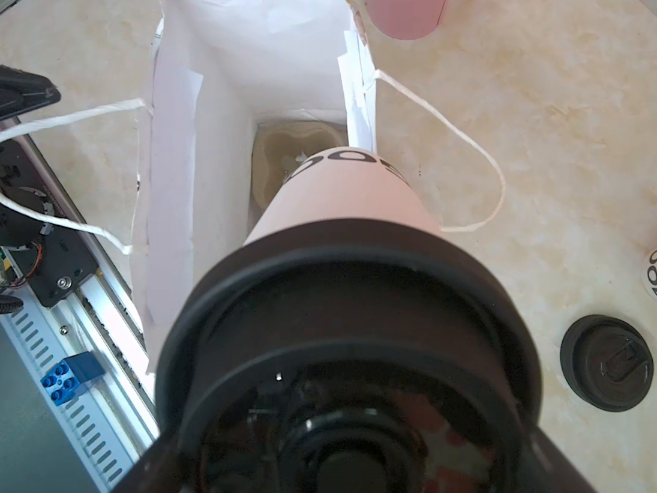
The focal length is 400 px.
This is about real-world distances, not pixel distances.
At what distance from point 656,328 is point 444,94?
0.342m

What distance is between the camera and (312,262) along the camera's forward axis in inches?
3.00

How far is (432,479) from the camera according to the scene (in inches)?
3.30

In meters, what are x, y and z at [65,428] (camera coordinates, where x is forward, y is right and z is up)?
(0.489, -0.287, -0.182)

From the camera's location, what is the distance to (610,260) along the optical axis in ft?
1.476

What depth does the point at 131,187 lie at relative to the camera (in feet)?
1.645

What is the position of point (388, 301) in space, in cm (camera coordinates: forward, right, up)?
(7.4, 1.1, -0.9)

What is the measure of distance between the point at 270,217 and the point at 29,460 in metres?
0.538

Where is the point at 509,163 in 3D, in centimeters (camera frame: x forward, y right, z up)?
(46.5, 21.8, 9.5)

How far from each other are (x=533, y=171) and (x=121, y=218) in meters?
0.498

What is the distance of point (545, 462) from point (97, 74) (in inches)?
23.81

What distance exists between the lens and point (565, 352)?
0.440 metres

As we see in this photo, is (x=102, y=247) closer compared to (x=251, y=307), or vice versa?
(x=251, y=307)

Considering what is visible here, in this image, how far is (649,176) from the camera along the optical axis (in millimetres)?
450

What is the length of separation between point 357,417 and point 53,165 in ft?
1.870

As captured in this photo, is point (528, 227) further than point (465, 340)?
Yes

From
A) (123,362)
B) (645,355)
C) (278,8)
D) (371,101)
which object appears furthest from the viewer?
(123,362)

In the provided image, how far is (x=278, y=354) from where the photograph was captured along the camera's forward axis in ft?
0.228

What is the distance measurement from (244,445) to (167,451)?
1.4 cm

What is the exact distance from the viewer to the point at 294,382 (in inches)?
2.96

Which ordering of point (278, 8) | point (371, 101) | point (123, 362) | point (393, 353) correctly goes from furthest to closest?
1. point (123, 362)
2. point (278, 8)
3. point (371, 101)
4. point (393, 353)

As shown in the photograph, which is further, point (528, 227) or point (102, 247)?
point (102, 247)

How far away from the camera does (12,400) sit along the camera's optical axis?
495 mm
